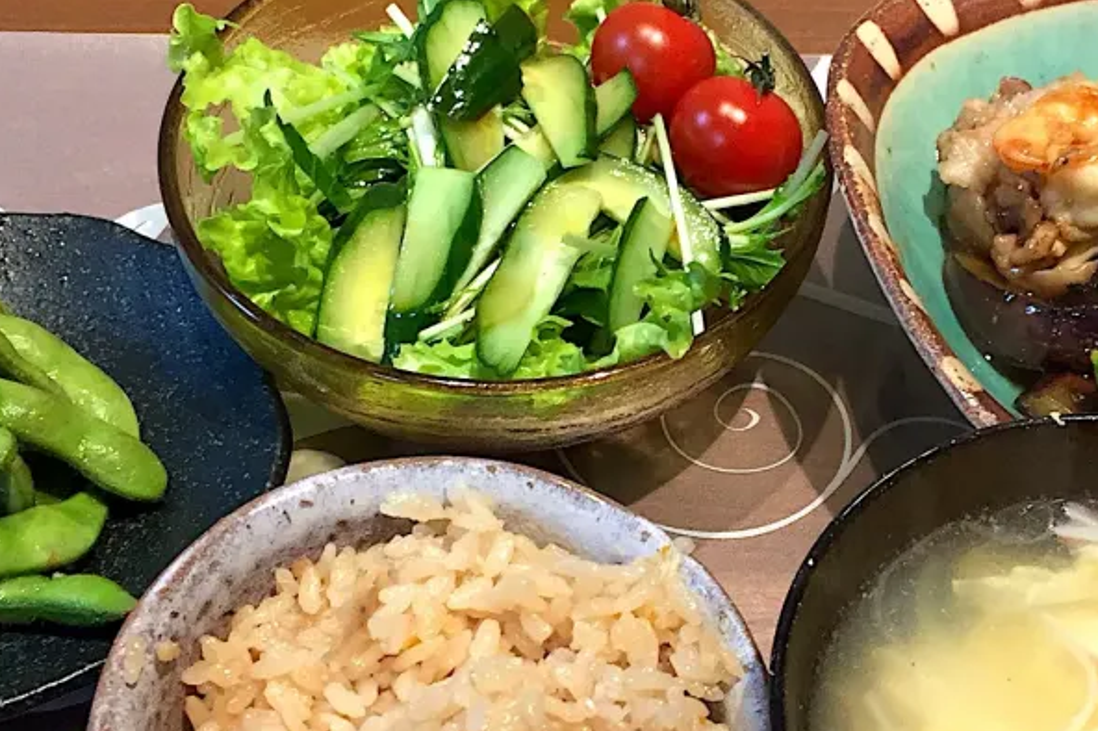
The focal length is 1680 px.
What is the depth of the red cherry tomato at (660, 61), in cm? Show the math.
Edge pixels: (606, 16), (691, 88)
Physical size ~ 2.9 cm
Size in pixels = sqrt((691 - 606)**2 + (88 - 16)**2) = 111 px
Depth = focal length * physical size / size in pixels = 1680 * 2.9 / 111 = 43.9 cm
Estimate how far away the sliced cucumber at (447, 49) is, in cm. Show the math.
Edge pixels: (482, 4), (425, 88)
Physical size ~ 2.5 cm
Size in pixels = sqrt((482 - 425)**2 + (88 - 4)**2) = 102 px
Depth = focal length * physical size / size in pixels = 1680 * 2.5 / 102 = 41.2 cm
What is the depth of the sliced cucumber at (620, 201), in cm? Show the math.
Edge pixels: (561, 176), (719, 268)
Physical size ~ 4.4 cm
Size in pixels = sqrt((719 - 561)**2 + (268 - 176)**2) = 183 px
Depth = focal length * physical size / size in pixels = 1680 * 4.4 / 183 = 40.4 cm
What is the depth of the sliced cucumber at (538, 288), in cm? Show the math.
Edge pixels: (579, 180), (483, 365)
Physical size ~ 4.8 cm
Size in pixels = sqrt((579 - 483)**2 + (365 - 180)**2) = 208 px
Depth = focal length * physical size / size in pixels = 1680 * 4.8 / 208 = 38.8 cm
